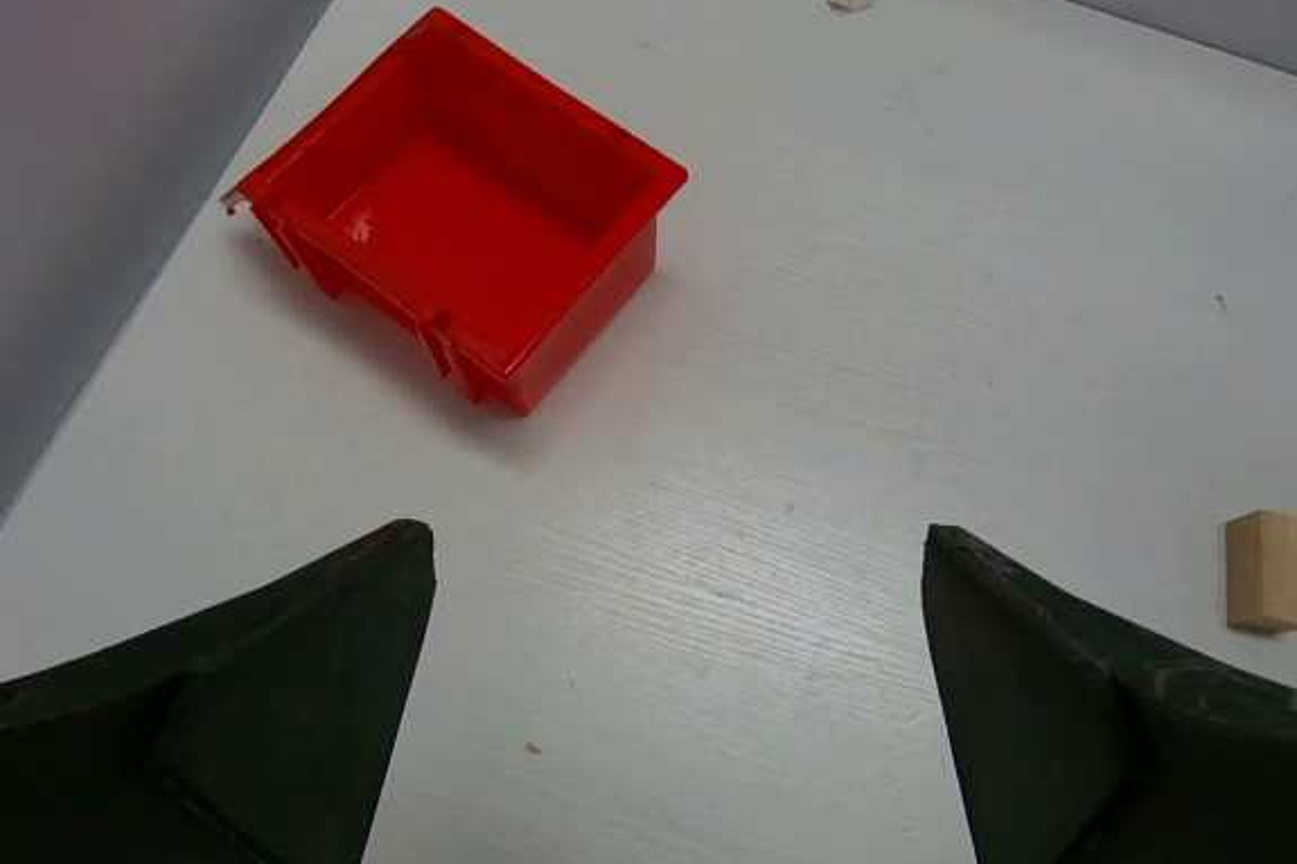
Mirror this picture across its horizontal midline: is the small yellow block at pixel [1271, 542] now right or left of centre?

right

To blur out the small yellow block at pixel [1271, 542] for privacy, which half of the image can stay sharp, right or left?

left

